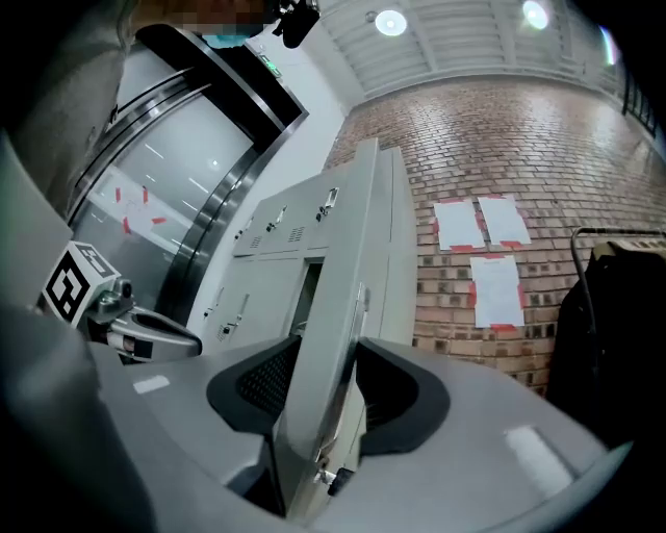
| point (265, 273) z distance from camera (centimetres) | 60 |
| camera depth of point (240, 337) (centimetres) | 51 |
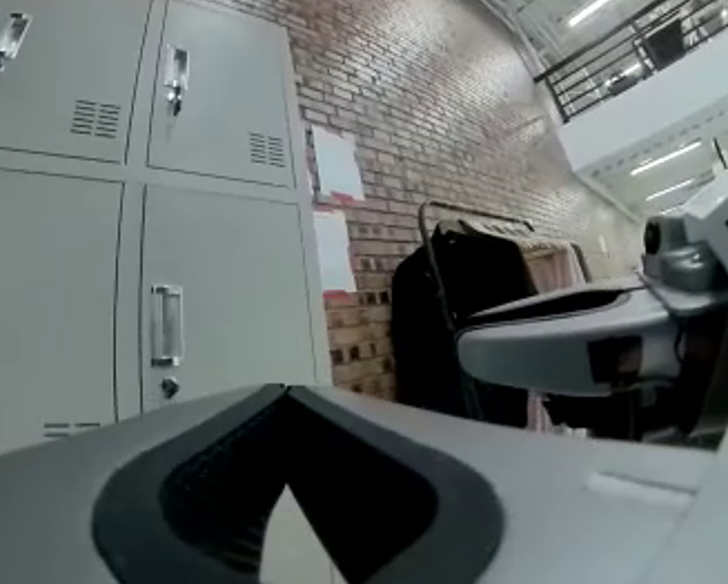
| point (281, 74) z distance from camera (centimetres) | 59 |
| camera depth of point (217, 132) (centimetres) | 47 |
